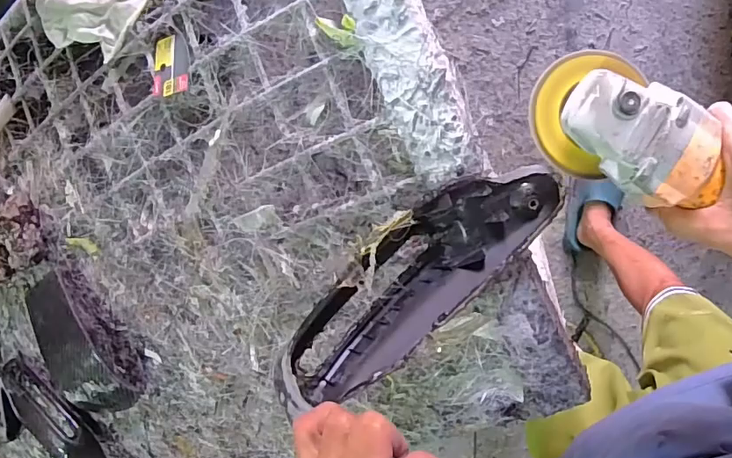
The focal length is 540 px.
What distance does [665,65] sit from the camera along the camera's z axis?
107.2 centimetres

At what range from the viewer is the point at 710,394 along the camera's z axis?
0.467 metres

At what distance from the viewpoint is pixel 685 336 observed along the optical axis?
2.004 ft

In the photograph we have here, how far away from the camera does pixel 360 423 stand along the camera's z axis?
0.780 feet

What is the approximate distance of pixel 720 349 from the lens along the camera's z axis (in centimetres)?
52.8

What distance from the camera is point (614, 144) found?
0.999ft

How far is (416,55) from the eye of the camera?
14.75 inches

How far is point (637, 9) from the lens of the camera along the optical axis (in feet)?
3.431

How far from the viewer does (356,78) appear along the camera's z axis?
1.313 feet
